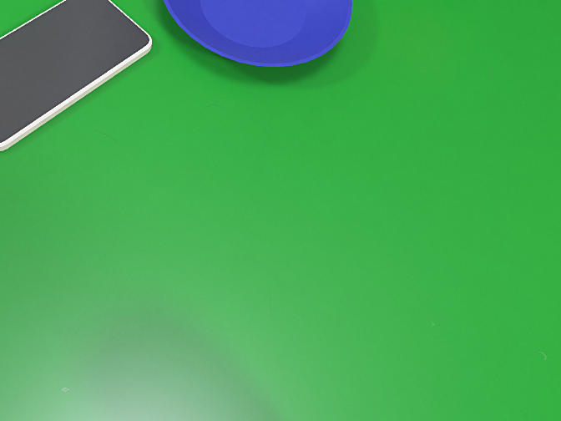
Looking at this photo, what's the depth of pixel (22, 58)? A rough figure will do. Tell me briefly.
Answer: The estimated depth of pixel (22, 58) from the camera is 54 centimetres.
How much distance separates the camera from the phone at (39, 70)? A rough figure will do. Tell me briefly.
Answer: The phone at (39, 70) lies at roughly 54 centimetres from the camera.
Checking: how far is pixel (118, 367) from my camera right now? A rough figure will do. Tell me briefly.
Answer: The range from the camera to pixel (118, 367) is 46 centimetres.
